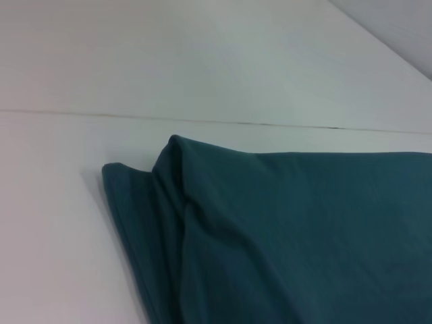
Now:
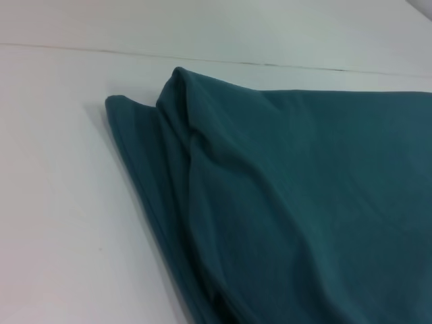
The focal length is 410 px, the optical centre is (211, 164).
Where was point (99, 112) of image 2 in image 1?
[95, 178]
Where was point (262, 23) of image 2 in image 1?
[258, 83]
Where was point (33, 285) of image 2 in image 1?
out of view
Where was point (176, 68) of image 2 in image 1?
[172, 136]
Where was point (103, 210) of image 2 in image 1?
[94, 285]
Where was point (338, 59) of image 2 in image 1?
[332, 116]
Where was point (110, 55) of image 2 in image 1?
[108, 119]
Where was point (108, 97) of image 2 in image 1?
[105, 165]
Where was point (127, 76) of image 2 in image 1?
[125, 140]
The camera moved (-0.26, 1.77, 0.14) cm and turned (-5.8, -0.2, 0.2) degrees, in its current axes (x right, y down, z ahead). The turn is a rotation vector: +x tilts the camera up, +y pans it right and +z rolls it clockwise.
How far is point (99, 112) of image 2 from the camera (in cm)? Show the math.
Same point in image 1: (95, 178)
Lens distortion: small
Without the rotation = (95, 178) rotated by (5.8, 0.2, -0.2) degrees = (96, 137)
Disparity in y = 137 − 112 = 25 px
Pixels from centre = 137 − 164 = -27 px
Depth = (focal length × move down − pixels from centre × move ahead) / disparity = (410 × 1.77 − (-27) × 0.14) / 25 = (725.7 − (-3.78)) / 25 = 729.48 / 25 = 29.2 cm
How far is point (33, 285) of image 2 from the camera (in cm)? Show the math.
Same point in image 1: out of view, so can't triangulate
Depth ≈ 19.0 cm
